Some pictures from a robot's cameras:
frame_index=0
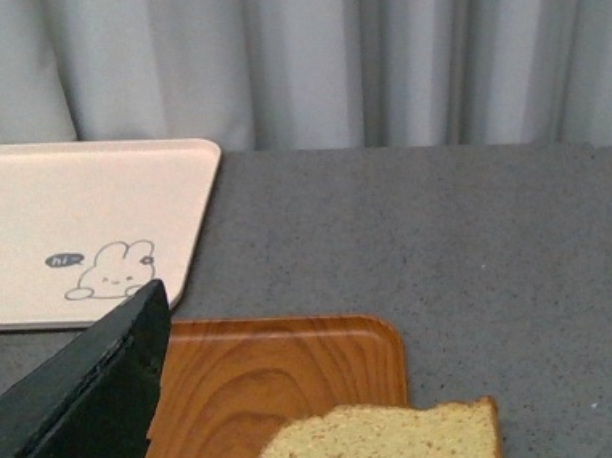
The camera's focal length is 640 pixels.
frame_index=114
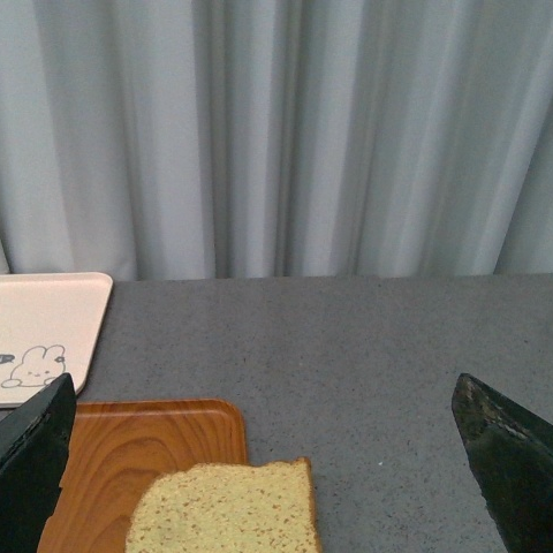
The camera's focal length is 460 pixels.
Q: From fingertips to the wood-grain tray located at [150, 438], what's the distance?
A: about 378 mm
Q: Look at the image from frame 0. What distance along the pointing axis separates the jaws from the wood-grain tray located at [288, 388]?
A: about 219 mm
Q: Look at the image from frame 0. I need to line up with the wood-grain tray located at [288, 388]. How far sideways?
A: 62 mm to the left
